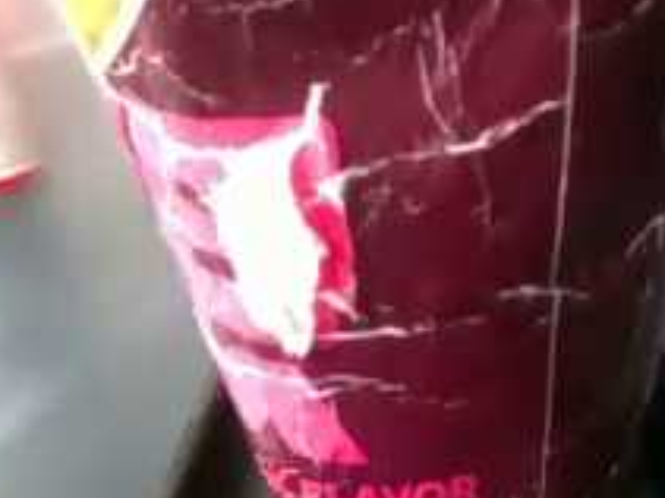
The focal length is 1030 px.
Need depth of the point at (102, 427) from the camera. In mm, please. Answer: Roughly 302 millimetres.
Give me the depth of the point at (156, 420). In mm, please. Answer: I'd estimate 302 millimetres.
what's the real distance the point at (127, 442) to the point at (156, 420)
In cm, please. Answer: Somewhere around 1.1 centimetres.
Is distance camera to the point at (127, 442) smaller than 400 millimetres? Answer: yes
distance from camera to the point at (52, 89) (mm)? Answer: About 472 millimetres.
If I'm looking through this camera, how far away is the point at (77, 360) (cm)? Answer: About 32.6 centimetres from the camera.
